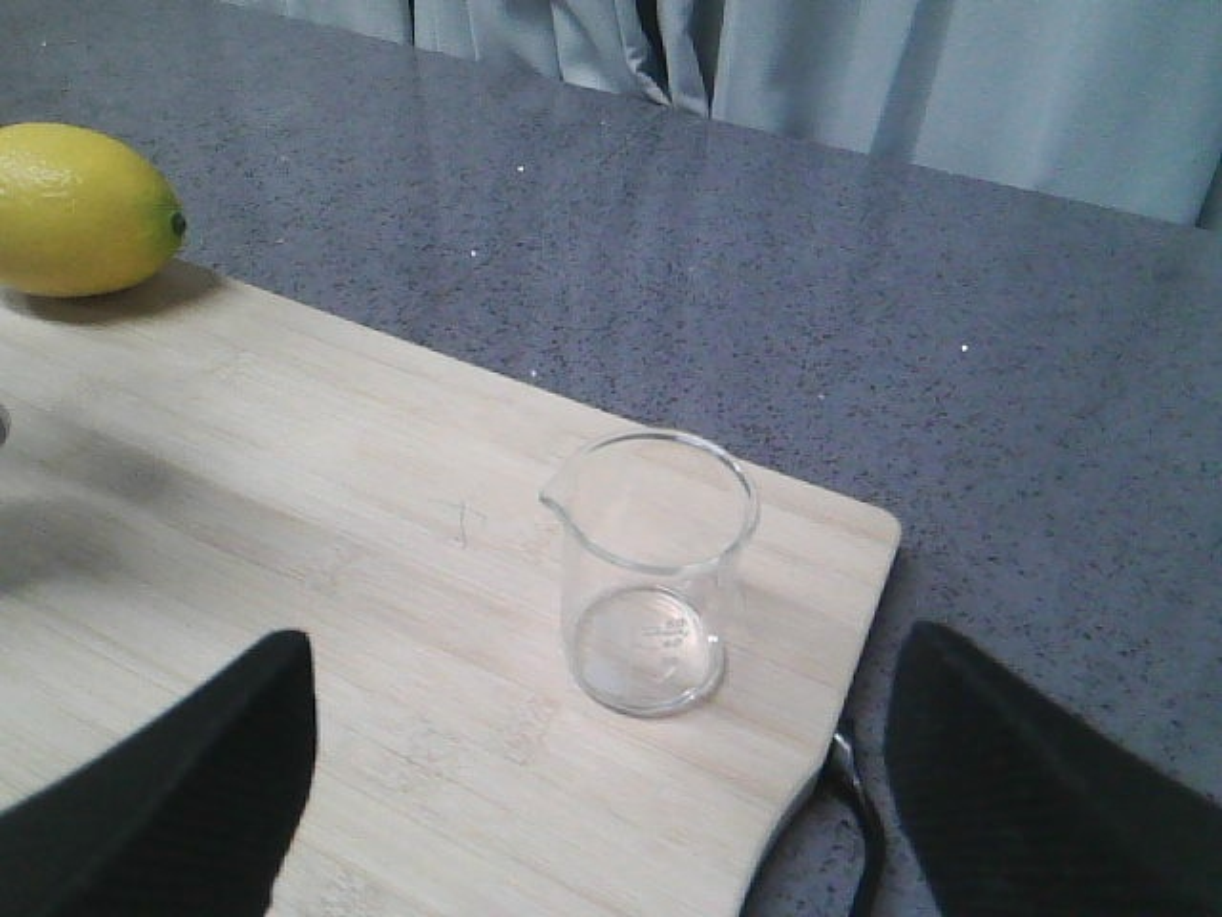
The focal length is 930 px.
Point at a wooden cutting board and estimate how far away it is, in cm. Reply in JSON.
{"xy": [235, 463], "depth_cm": 31.0}
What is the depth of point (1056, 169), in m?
0.548
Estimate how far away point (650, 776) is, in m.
0.233
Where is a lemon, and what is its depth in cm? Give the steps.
Location: (90, 218)
Endpoints: (92, 130), (92, 293)
Size in pixels = 293 - 130 = 163 px
True size ≈ 5.9 cm
Distance = focal length * true size / size in pixels = 930 * 5.9 / 163 = 33.7 cm
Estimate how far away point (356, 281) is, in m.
0.433
